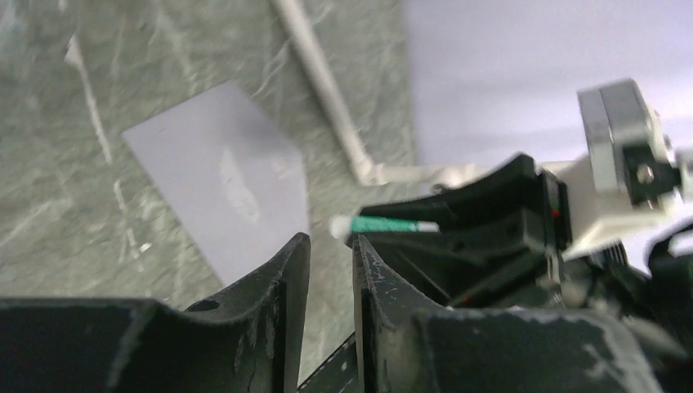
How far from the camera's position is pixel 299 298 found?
0.113 metres

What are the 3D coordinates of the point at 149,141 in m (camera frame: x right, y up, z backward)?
(-0.177, 0.052, -0.317)

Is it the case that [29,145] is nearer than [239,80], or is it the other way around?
[29,145]

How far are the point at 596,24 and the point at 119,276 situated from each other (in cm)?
78.1

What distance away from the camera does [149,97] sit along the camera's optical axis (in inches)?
12.49

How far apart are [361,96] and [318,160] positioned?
16.4 centimetres

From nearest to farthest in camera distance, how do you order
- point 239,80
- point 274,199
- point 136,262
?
point 136,262 < point 239,80 < point 274,199

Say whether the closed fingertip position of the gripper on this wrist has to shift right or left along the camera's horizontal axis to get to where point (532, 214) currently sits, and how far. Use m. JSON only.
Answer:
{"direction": "right", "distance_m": 0.103}

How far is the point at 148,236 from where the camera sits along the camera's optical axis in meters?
0.317

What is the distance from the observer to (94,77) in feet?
0.925

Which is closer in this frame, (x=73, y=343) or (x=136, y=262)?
(x=73, y=343)

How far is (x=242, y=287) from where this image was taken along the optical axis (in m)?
0.088

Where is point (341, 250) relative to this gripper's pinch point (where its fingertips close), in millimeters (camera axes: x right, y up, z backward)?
(-1, -64, -406)

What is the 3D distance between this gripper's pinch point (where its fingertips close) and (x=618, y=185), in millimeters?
130

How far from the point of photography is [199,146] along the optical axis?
0.356m

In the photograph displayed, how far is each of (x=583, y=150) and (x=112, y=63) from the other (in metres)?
0.734

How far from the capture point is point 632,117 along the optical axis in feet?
0.489

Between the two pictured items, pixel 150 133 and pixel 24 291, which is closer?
pixel 24 291

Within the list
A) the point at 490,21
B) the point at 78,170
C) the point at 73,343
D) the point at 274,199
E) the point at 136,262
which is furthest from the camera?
the point at 490,21

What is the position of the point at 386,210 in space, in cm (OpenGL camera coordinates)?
(2.9, -0.8, -25.4)

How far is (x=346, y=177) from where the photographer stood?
565mm

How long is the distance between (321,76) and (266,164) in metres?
0.149

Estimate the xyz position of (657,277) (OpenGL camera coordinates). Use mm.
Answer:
(168, -43, -188)

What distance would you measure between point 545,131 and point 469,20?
268mm

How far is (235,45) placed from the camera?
0.392 metres

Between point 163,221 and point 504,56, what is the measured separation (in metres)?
0.671

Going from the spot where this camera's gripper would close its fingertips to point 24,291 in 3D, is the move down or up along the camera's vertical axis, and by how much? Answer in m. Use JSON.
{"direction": "down", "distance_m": 0.048}
